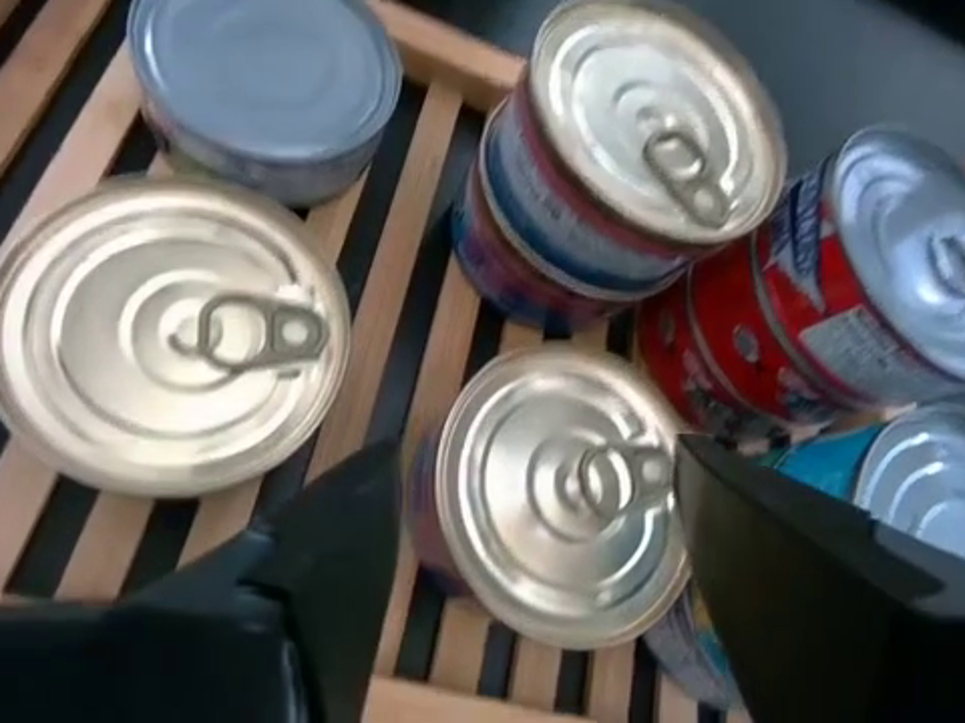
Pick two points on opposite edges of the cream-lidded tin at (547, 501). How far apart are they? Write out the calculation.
Real size ≈ 8.8 cm
Edges: (547, 346), (547, 641)
Apparent size = 641 − 346 = 295 px
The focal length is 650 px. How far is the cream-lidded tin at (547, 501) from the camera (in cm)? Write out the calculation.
Depth = focal length × real size / apparent size = 650 × 8.8 / 295 = 19.4 cm
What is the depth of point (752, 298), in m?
0.21
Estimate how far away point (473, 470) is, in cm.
18.8
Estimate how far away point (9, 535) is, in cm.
17.5
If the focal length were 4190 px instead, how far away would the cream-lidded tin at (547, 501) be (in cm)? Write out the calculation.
Depth = focal length × real size / apparent size = 4190 × 8.8 / 295 = 125.0 cm
